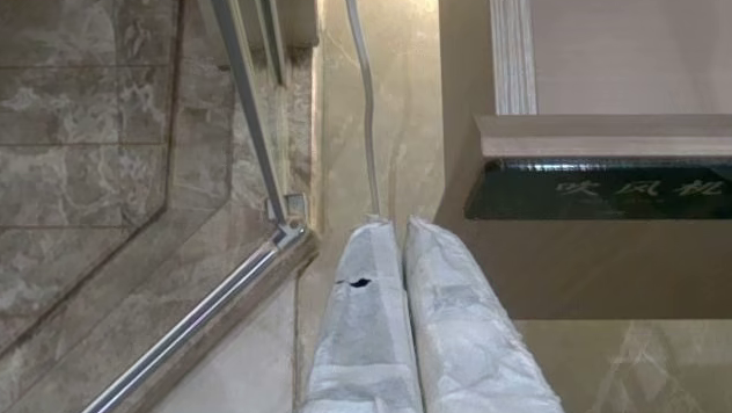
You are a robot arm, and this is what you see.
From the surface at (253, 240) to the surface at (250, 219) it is 0.019 m.
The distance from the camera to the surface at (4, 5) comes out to 0.694 m.
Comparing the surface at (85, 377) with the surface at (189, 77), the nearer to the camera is the surface at (85, 377).
